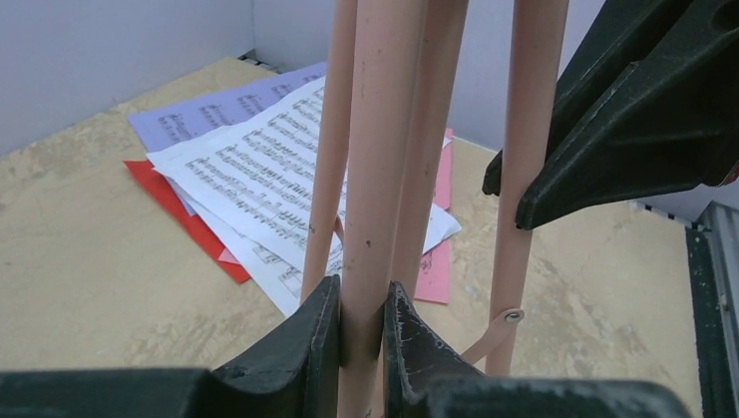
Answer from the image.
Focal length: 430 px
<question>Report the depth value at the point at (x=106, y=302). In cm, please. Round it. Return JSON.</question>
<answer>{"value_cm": 35}</answer>
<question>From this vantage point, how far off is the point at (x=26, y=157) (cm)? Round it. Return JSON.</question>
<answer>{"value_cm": 47}</answer>
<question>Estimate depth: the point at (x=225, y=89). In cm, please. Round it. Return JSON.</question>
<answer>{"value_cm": 62}</answer>
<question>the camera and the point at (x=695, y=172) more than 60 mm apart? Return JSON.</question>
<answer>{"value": true}</answer>
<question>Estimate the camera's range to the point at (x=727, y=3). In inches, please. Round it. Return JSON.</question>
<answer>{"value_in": 5}</answer>
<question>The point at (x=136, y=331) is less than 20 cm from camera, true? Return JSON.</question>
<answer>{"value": false}</answer>
